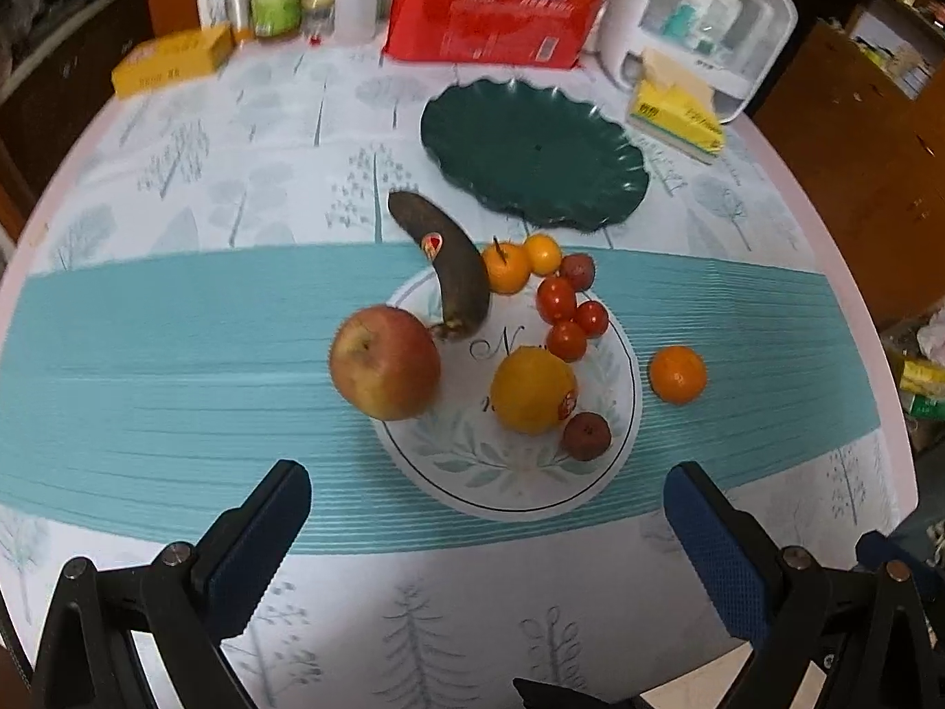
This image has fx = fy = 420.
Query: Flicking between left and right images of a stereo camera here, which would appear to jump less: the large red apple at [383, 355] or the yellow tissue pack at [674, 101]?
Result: the yellow tissue pack
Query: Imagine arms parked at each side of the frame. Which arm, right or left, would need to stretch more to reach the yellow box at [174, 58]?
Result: right
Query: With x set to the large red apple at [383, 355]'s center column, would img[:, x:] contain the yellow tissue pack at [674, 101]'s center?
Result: yes
